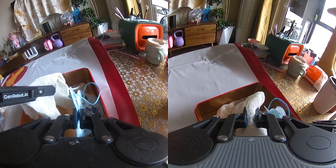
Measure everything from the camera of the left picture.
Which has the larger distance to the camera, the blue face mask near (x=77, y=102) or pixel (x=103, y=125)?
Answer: the blue face mask near (x=77, y=102)
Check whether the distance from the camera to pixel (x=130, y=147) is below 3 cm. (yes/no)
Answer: no
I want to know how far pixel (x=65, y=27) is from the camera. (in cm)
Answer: 134.5 cm
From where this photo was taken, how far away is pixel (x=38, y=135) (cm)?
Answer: 5.9 cm
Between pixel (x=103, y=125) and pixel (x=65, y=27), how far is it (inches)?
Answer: 63.5 in
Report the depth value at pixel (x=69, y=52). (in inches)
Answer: 18.6 in
